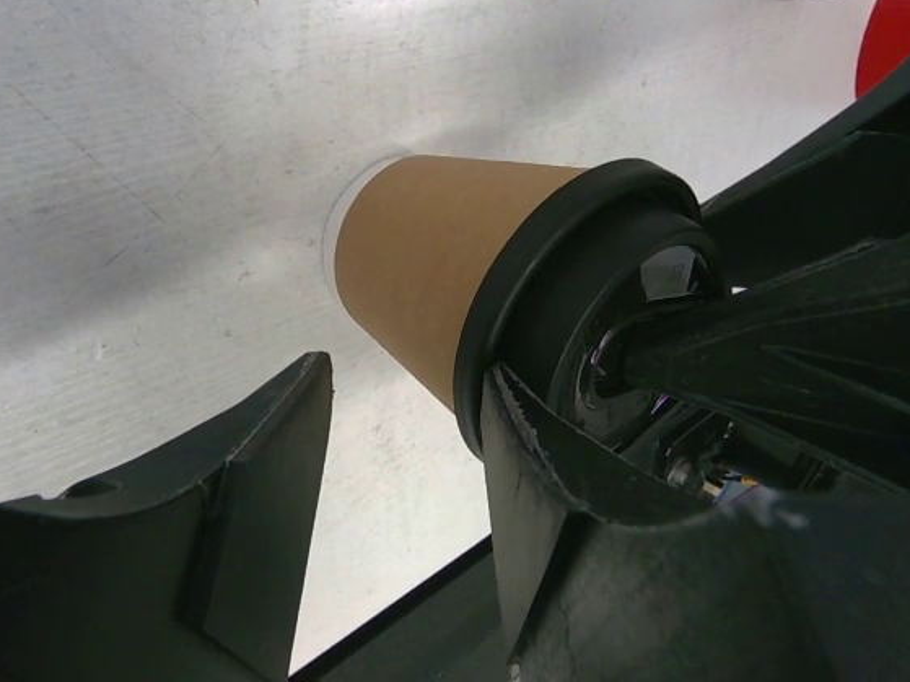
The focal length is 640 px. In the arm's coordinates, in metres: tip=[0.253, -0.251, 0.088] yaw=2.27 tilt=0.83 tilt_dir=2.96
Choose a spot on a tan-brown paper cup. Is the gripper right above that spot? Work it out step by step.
Tan-brown paper cup: pixel (422, 225)
Where the gripper would land: (254, 279)
Offset right in the picture ~ 0.024 m
Offset up in the picture ~ 0.026 m
Picture right, in the arm's axes = (cos(yaw), sin(yaw)) = (cos(2.27), sin(2.27)) = (-0.644, 0.765)
Picture up, in the arm's axes = (-sin(yaw), cos(yaw)) = (-0.765, -0.644)
Move = offset right * picture right + offset up * picture up = 0.024 * (-0.644, 0.765) + 0.026 * (-0.765, -0.644) = (-0.035, 0.002) m
Target = tip + move = (0.253, -0.251) + (-0.035, 0.002) = (0.218, -0.249) m
Distance to move = sqrt((-0.035)**2 + 0.002**2) = 0.035 m
Lined up (within 0.02 m)? 0.035 >= 0.02, so no
